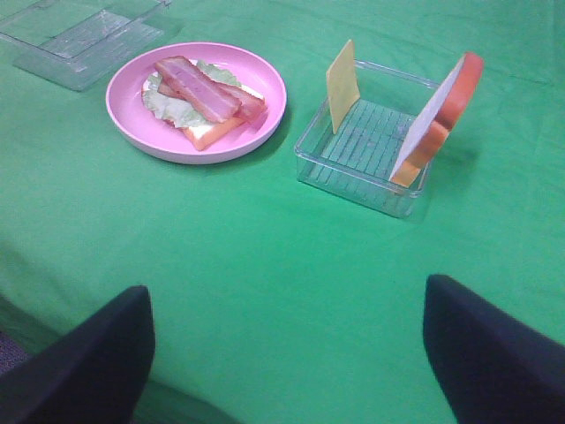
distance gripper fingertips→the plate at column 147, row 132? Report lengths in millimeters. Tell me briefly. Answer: Distance is 419mm.
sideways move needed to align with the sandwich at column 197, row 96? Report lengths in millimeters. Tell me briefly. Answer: That's 87mm to the left.
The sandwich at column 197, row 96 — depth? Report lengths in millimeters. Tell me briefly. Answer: It's roughly 496mm from the lens.
